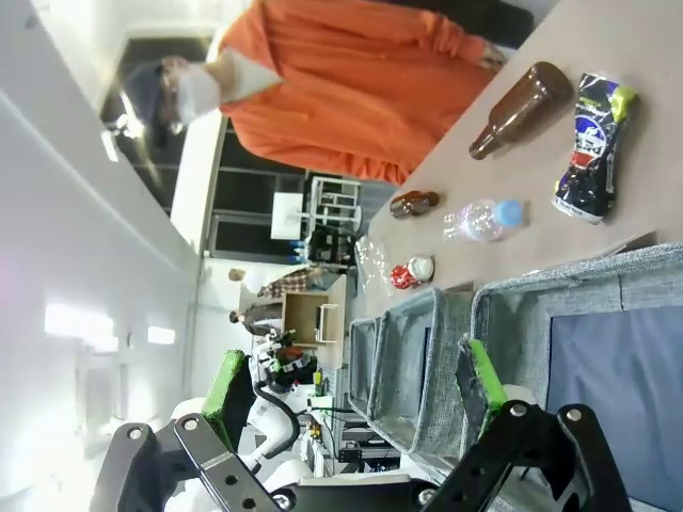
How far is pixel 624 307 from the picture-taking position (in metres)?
0.267

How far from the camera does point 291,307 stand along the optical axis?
2654 millimetres

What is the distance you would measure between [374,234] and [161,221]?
11.145 feet

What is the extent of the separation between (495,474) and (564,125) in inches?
16.17

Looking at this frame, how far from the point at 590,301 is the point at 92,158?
2946 mm

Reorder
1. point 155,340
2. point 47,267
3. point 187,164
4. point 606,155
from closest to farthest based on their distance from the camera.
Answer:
point 606,155 → point 47,267 → point 155,340 → point 187,164

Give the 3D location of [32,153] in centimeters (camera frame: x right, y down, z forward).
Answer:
(-171.8, -61.2, 161.7)

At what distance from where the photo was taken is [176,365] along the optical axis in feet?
14.300

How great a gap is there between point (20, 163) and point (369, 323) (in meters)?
1.991

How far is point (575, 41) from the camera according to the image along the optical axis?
32.7 cm

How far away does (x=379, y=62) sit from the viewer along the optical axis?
71.3 centimetres

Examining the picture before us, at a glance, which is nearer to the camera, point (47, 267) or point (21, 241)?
point (21, 241)

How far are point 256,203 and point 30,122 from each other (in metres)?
4.066

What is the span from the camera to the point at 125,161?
285.6 centimetres

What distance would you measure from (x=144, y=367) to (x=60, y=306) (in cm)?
157.7

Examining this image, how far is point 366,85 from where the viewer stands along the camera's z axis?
2.422ft

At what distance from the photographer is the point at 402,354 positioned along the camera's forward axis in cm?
73.2

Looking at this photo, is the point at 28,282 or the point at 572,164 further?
the point at 28,282

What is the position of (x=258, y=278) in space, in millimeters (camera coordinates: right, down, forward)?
(-1164, 218, 5368)

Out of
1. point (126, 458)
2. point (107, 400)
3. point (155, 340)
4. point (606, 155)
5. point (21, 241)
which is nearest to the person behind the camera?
point (126, 458)

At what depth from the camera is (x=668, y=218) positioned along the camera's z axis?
9.09 inches

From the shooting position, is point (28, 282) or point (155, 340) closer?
point (28, 282)

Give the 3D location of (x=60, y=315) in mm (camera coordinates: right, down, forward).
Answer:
(-1815, 334, 2040)
